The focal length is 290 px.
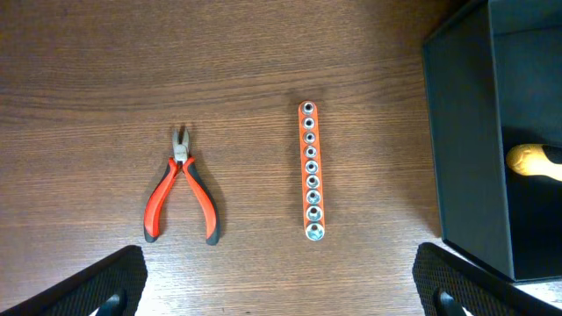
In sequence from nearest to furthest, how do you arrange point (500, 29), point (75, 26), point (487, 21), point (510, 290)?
point (510, 290) → point (487, 21) → point (500, 29) → point (75, 26)

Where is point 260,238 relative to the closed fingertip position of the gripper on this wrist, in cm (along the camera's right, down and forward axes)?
(-1.9, 4.1, 17.3)

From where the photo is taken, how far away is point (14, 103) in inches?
10.83

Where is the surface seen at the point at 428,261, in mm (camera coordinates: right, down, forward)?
(45, 32, 87)

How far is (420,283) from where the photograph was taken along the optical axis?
0.09 m

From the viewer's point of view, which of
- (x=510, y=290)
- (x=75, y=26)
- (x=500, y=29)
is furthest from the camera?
(x=75, y=26)

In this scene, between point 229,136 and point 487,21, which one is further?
point 229,136

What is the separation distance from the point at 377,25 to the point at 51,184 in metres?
0.34

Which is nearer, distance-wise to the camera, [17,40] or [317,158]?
[317,158]

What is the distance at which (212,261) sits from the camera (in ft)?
0.90

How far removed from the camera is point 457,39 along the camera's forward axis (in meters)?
0.20

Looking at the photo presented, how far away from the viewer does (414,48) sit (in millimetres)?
251

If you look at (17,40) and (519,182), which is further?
(17,40)

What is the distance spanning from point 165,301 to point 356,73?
11.15 inches

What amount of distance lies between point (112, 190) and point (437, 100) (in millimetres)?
308

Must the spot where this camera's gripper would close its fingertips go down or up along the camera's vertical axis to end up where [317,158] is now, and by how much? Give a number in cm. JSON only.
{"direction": "up", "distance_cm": 3.4}

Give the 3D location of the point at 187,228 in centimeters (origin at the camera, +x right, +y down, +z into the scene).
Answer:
(-9.0, 6.7, 27.2)

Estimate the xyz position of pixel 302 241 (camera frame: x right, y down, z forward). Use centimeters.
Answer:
(1.9, 7.8, 26.7)

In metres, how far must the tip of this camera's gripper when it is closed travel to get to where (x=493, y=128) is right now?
0.17

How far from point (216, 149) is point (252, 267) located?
4.59 inches

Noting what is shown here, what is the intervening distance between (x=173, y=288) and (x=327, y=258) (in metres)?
0.15

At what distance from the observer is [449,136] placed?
0.753 feet

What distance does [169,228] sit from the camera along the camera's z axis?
273 mm

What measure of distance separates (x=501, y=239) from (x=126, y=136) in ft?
1.03

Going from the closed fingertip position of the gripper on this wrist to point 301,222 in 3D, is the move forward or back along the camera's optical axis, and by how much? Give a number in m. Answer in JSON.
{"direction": "forward", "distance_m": 0.170}

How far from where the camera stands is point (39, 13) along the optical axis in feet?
0.88

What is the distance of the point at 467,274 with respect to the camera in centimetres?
7.1
